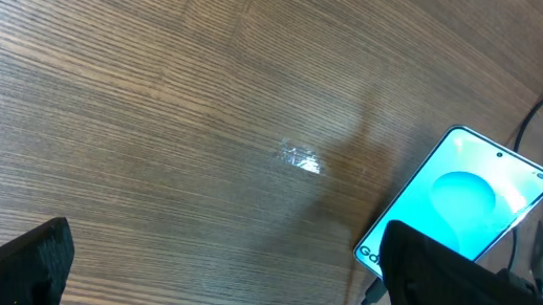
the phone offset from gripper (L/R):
6.4 in to the right
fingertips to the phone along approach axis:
4.3 in
